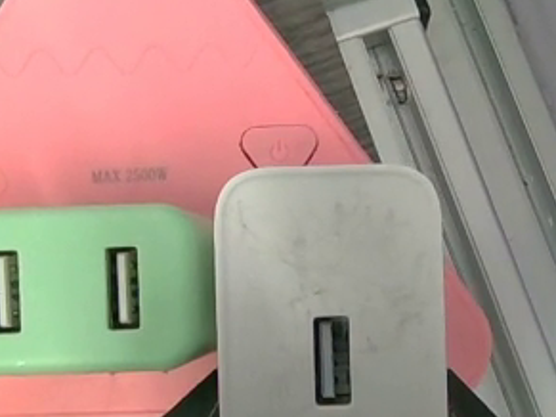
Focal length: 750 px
Q: If you stretched a string from point 138,238 straight to point 253,268, how long would it be?
[A] 3.2 centimetres
[B] 2.1 centimetres
A: B
Q: Is point 547,270 in excess of 10 centimetres from the lens?
[A] No
[B] Yes
A: B
Q: How far away does point 117,48 sit from the point where this was shot?
[A] 15.7 centimetres
[B] 26.6 centimetres
A: A
Q: Give me the depth of point 174,366.
[A] 18.3 centimetres
[B] 48.9 centimetres
[C] 29.9 centimetres
[D] 11.2 centimetres
A: D
Q: How far does point 138,238 lie from the point of view of this shot?
[A] 5.6 centimetres
[B] 2.8 centimetres
[C] 22.9 centimetres
[D] 11.3 centimetres
A: D
